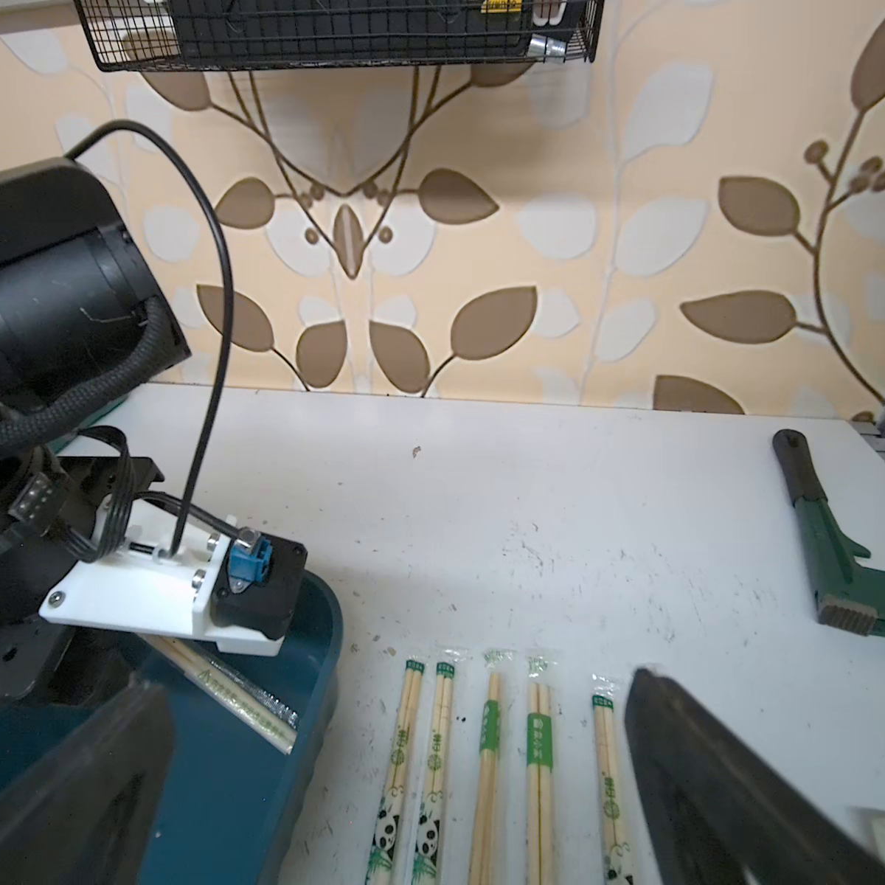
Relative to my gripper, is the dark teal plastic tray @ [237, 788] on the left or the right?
Left.
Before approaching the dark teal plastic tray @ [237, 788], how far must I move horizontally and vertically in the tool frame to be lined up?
0.086 metres to the left / 0.200 metres down.
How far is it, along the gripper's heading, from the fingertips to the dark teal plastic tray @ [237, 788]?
0.101 metres.
